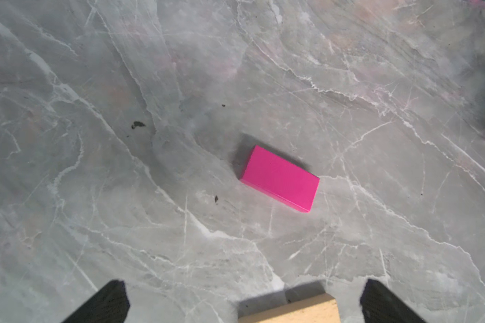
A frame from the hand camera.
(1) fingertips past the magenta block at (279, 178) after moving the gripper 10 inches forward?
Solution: Yes
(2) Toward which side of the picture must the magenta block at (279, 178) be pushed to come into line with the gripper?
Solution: left
